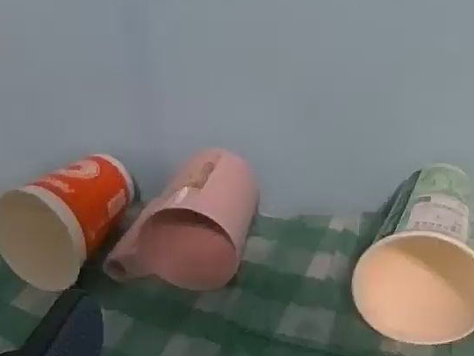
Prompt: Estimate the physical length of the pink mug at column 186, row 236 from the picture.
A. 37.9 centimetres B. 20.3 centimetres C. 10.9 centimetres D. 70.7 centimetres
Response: C.

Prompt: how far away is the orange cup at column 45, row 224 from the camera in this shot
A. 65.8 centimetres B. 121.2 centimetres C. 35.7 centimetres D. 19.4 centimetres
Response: C.

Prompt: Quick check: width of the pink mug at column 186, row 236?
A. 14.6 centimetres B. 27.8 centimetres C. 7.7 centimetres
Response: C.

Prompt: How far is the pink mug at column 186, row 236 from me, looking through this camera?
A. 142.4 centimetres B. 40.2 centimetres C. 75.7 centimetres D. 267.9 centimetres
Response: B.

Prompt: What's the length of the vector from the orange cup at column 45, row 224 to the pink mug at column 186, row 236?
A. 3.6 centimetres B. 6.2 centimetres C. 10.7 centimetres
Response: C.

